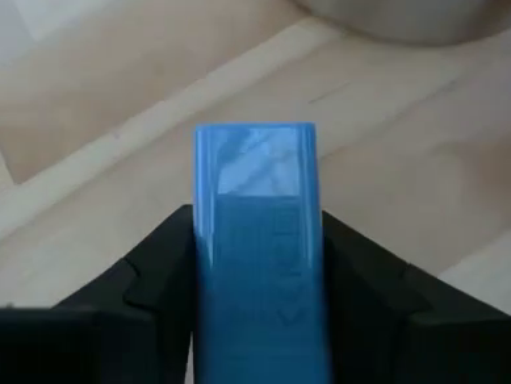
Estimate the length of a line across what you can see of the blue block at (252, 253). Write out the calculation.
Actual size ≈ 2.4 cm
Opposite edges: (197, 253), (322, 253)
Size in pixels = 322 - 197 = 125 px
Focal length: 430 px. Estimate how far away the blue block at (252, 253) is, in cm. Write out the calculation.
Distance from the camera = focal length × actual size / size in pixels = 430 × 2.4 / 125 = 8.3 cm
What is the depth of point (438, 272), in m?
0.129
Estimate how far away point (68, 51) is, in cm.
16.0
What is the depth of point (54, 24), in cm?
16.3
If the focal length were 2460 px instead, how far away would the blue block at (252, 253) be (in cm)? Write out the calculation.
Distance from the camera = focal length × actual size / size in pixels = 2460 × 2.4 / 125 = 47.2 cm
